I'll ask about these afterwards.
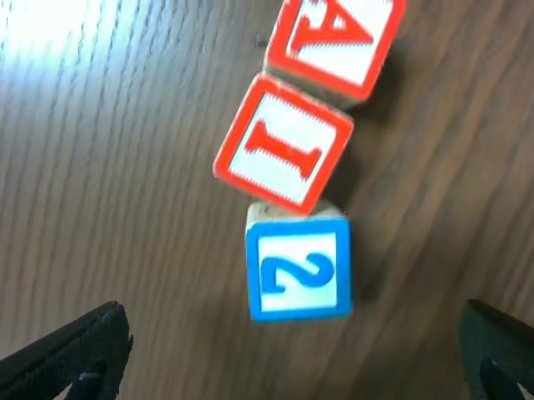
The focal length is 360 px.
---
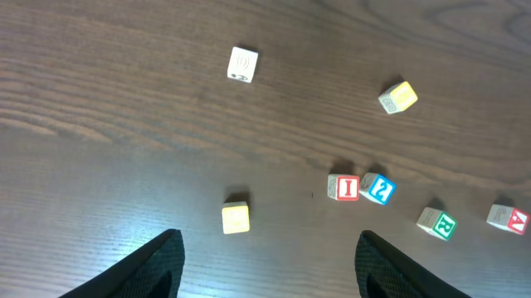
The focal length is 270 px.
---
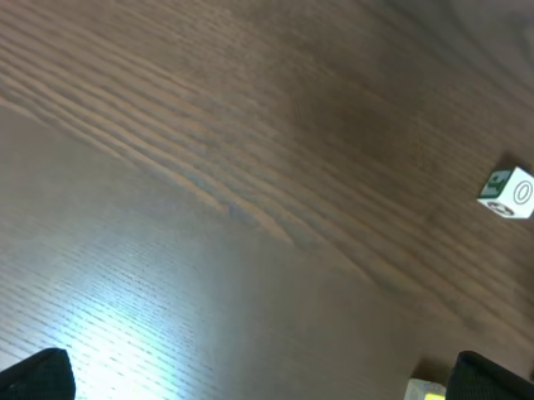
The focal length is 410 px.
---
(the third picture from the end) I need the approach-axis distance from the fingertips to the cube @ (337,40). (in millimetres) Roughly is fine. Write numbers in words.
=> Thirty millimetres.
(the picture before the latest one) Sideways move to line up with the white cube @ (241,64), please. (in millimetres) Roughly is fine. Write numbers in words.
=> Left thirty millimetres.
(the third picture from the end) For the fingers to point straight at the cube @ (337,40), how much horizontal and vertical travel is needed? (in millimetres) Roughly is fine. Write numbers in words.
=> Right thirteen millimetres, up seventy millimetres.
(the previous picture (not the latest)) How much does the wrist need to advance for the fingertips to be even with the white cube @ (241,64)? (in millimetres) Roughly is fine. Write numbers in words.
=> Two hundred fifty-eight millimetres.
